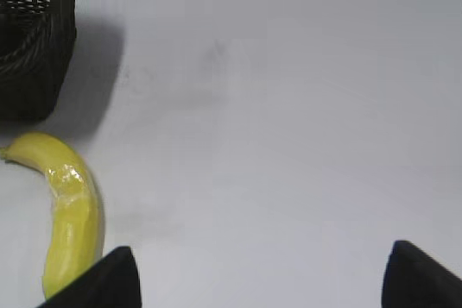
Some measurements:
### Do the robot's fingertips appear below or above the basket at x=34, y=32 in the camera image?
below

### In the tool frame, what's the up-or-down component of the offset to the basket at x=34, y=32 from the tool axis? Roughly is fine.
up 2 in

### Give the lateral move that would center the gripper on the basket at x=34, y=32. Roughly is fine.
left 8 in

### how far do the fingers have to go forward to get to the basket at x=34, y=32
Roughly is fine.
12 in

